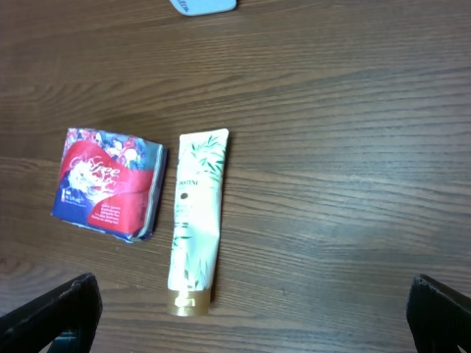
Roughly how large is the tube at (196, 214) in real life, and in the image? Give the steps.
Physical span ≈ 20.9 cm
Edges: (188, 316), (204, 132)
Span in the image = sqrt((204 - 188)^2 + (316 - 132)^2) = 185 px
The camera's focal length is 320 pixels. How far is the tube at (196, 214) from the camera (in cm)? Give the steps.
Depth = focal length * physical span / span in the image = 320 * 20.9 / 185 = 36.2 cm
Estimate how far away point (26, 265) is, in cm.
48.5
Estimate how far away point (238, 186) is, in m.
0.386
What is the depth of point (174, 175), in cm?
41.8
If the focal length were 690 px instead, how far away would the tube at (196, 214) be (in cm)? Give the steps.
Depth = focal length * physical span / span in the image = 690 * 20.9 / 185 = 78.0 cm
